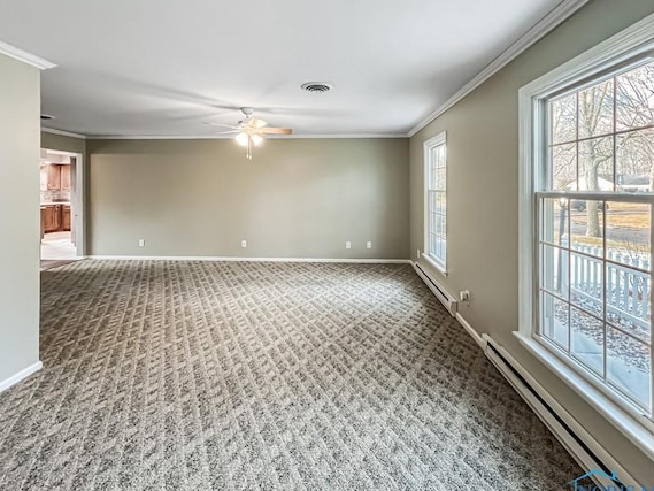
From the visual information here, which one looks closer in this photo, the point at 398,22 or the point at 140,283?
the point at 398,22

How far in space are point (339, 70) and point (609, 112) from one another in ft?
7.22

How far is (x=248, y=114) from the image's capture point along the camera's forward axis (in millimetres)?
5271

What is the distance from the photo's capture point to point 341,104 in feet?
16.5

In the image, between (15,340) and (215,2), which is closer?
(215,2)

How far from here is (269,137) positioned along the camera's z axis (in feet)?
25.9

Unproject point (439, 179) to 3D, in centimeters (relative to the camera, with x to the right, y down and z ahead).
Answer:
(164, -95, 600)

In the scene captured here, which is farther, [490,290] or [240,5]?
[490,290]

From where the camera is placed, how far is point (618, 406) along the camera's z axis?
6.14 feet

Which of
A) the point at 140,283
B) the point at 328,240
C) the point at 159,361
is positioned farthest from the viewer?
the point at 328,240

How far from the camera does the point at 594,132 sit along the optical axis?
2194mm

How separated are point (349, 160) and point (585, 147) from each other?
5.81 m

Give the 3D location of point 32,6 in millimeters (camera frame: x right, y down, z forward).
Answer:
(-1678, -1363, 2363)

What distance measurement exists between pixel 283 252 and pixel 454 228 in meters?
4.15

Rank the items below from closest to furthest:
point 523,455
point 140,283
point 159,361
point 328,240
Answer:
1. point 523,455
2. point 159,361
3. point 140,283
4. point 328,240

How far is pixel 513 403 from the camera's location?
264 centimetres

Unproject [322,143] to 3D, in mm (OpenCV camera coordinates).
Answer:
(-89, -1959, 7913)

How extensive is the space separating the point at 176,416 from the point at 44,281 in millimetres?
5085

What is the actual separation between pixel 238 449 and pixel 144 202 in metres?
7.03

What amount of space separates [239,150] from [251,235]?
1.66 meters

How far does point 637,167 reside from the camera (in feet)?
6.06

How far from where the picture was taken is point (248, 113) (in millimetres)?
5240

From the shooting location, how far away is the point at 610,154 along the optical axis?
2.05 metres
